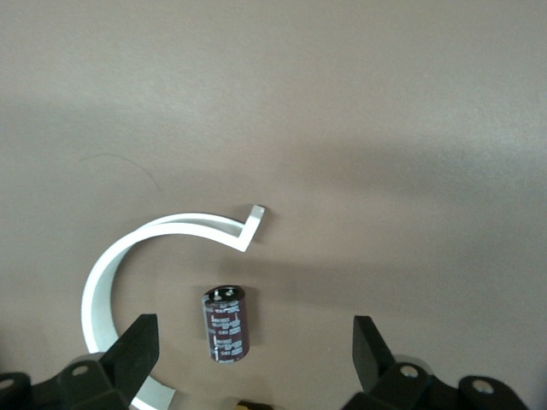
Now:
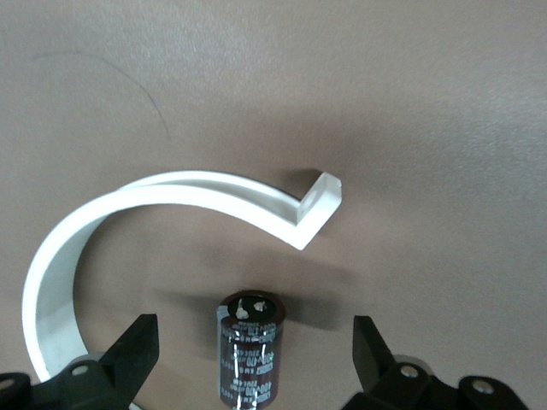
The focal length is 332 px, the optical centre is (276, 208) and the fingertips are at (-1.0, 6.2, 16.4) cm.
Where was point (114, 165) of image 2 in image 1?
[131, 216]
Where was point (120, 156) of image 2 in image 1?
[134, 211]
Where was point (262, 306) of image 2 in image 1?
[231, 292]
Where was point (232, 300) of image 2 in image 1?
[212, 291]
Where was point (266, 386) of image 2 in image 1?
[238, 343]
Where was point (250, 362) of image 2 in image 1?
[224, 326]
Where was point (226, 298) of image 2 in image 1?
[208, 291]
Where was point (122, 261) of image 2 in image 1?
[141, 277]
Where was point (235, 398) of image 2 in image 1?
[219, 353]
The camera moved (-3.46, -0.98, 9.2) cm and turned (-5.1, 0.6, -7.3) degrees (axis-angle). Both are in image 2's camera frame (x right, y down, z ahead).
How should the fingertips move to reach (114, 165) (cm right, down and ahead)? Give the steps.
Match in image 1: (131, 216)
Lens distortion: small
With the camera's turn undone = (131, 216) rotated by (5.1, -0.6, 7.3) degrees = (128, 168)
Shift in x = 128 - 114 = 14 px
Pixels from centre = 128 - 276 = -148 px
Depth = (focal length * move right - pixels from centre * move ahead) / shift = (332 * (-3.46) - (-148) * 9.2) / 14 = (-1148.72 - (-1361.6)) / 14 = 212.88 / 14 = 15.2 cm
Right of the camera = (x - centre x) * depth / focal length = (114 - 276) * 15.2 / 332 = -7.4 cm
Down from the camera = (y - centre y) * depth / focal length = (165 - 208) * 15.2 / 332 = -2.0 cm
Offset = (right, down, depth) - fingertips = (-7.4, -2.0, 15.2) - (-1.0, 6.2, 16.4) = (-6.4, -8.2, -1.2) cm
Between the fingers? no
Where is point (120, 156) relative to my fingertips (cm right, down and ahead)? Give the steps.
Match in image 1: (134, 211)
Lens distortion: small
With the camera's turn undone = (134, 211) rotated by (5.1, -0.6, 7.3) degrees = (132, 163)
Shift in x = 132 - 120 = 12 px
Pixels from centre = 132 - 276 = -144 px
Depth = (focal length * move right - pixels from centre * move ahead) / shift = (332 * (-3.46) - (-144) * 9.2) / 12 = (-1148.72 - (-1324.8)) / 12 = 176.08 / 12 = 14.7 cm
Right of the camera = (x - centre x) * depth / focal length = (120 - 276) * 14.7 / 332 = -6.9 cm
Down from the camera = (y - centre y) * depth / focal length = (156 - 208) * 14.7 / 332 = -2.3 cm
Offset = (right, down, depth) - fingertips = (-6.9, -2.3, 14.7) - (-1.0, 6.2, 16.4) = (-5.9, -8.5, -1.7) cm
Between the fingers? no
